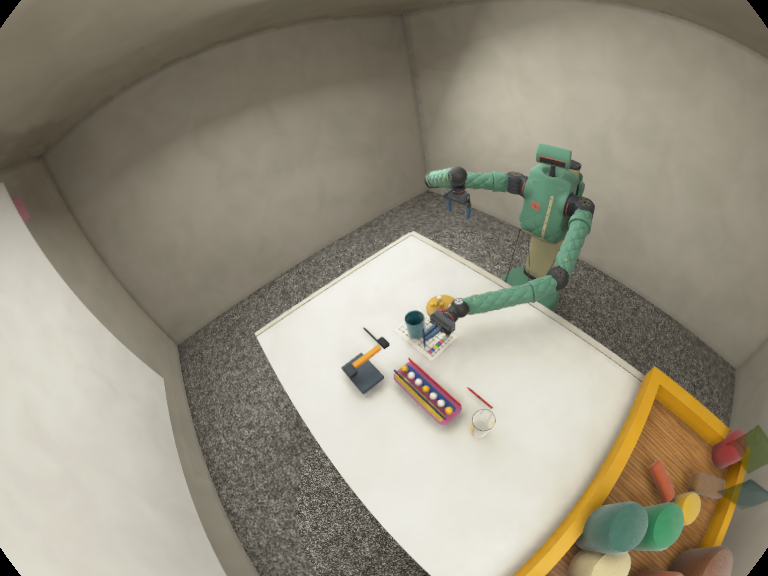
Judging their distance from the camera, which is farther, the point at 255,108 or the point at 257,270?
the point at 257,270

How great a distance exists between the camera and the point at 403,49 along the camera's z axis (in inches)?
94.74

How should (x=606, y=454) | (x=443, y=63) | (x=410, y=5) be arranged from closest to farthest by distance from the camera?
(x=606, y=454) < (x=410, y=5) < (x=443, y=63)

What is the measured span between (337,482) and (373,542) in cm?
46.5

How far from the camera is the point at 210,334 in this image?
8.426 feet

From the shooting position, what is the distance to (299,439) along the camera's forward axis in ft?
5.620

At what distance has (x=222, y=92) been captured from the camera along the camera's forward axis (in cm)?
168.2

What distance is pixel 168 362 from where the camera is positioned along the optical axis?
2091 mm

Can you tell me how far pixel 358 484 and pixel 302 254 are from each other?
8.677 feet

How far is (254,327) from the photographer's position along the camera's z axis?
2.539 m

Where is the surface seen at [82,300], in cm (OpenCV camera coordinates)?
(-211.5, 8.8, 113.1)

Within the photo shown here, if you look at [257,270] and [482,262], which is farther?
[257,270]

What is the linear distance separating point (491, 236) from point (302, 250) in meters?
2.134

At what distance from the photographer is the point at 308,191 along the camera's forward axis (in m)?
2.756

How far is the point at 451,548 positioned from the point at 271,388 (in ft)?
5.923

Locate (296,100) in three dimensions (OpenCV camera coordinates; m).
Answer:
(-0.826, -1.770, 2.137)

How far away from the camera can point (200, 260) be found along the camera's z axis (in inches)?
91.90

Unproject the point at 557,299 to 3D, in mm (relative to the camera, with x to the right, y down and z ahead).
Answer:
(1383, 92, 1931)

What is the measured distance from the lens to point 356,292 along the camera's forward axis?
1583 millimetres

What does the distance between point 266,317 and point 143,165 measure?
1879mm

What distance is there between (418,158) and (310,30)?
215.1 centimetres

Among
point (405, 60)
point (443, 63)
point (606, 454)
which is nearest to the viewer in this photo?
point (606, 454)
